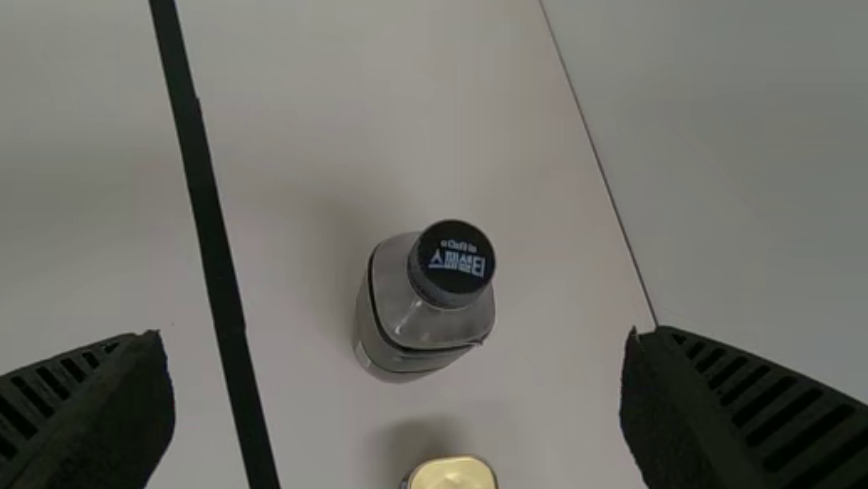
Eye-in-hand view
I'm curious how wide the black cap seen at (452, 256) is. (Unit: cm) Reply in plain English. I'd say 4 centimeters.
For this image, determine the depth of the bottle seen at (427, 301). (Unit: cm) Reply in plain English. It's 32 centimeters away.
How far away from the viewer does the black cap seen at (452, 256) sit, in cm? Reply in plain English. 31 centimeters.
